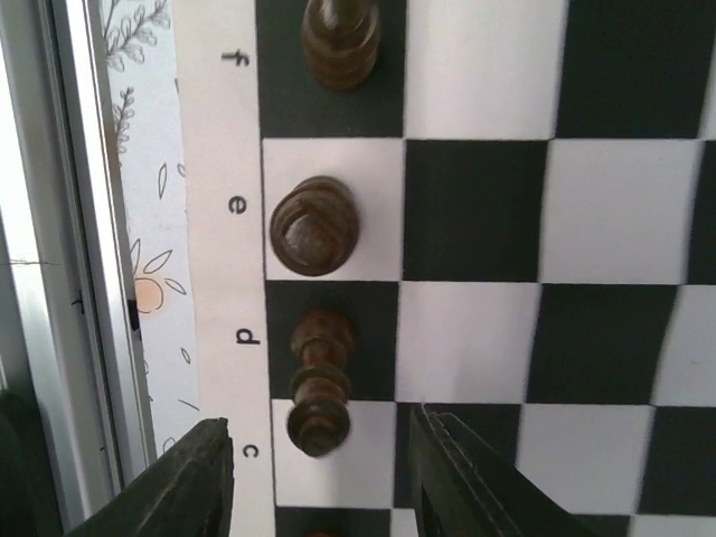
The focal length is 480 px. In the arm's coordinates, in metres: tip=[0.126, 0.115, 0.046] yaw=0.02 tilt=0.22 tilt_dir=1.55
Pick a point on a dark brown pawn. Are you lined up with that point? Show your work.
Dark brown pawn: pixel (323, 336)
Spot straight below the gripper: (330, 443)
Error right in the picture ≈ -0.001 m
Error up in the picture ≈ 0.011 m
Picture right, in the arm's axes = (cos(yaw), sin(yaw)) = (cos(0.02), sin(0.02)) = (1.000, 0.020)
Picture up, in the arm's axes = (-sin(yaw), cos(yaw)) = (-0.020, 1.000)
Move = error right · picture right + error up · picture up = -0.001 · (1.000, 0.020) + 0.011 · (-0.020, 1.000) = (-0.001, 0.011) m
New position = tip + move = (0.126, 0.115) + (-0.001, 0.011) = (0.125, 0.126) m
Distance to move = √((-0.001)² + 0.011²) = 0.011 m
Lined up (within 0.02 m)? 0.011 < 0.02, so yes
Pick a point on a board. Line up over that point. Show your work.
Board: pixel (557, 145)
Spot straight below the gripper: (330, 443)
Error right in the picture ≈ 0.059 m
Error up in the picture ≈ 0.058 m
Picture right, in the arm's axes = (cos(yaw), sin(yaw)) = (cos(0.02), sin(0.02)) = (1.000, 0.020)
Picture up, in the arm's axes = (-sin(yaw), cos(yaw)) = (-0.020, 1.000)
Move = error right · picture right + error up · picture up = 0.059 · (1.000, 0.020) + 0.058 · (-0.020, 1.000) = (0.058, 0.059) m
New position = tip + move = (0.126, 0.115) + (0.058, 0.059) = (0.184, 0.174) m
Distance to move = √(0.058² + 0.059²) = 0.083 m
Lined up to begin with (within 0.02 m)? 0.083 ≥ 0.02, so no
